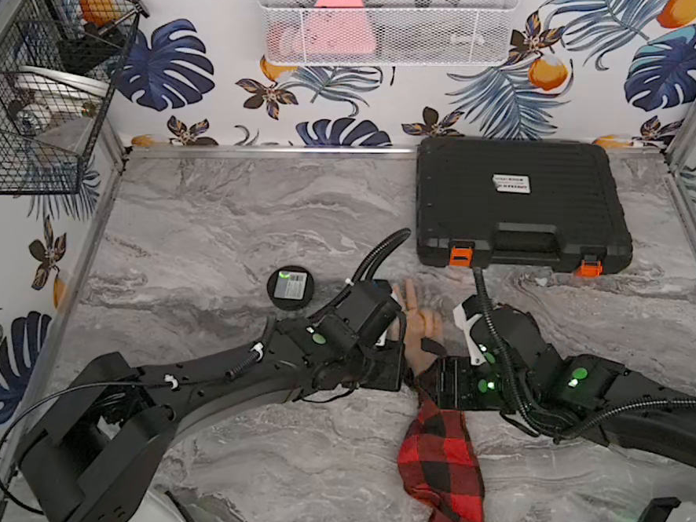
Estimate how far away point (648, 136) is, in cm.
127.4
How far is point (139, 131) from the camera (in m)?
1.249
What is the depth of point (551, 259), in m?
1.015
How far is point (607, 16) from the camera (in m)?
1.030
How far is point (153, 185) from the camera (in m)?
1.190
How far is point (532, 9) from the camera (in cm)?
101.5
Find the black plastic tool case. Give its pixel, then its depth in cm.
(540, 204), 106.5 cm
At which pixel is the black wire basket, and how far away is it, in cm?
(21, 111), 85.2 cm
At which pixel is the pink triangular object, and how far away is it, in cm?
(340, 14), 94.1 cm
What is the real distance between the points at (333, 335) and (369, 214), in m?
0.483
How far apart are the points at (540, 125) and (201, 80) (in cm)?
70.0
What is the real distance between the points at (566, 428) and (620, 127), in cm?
84.3
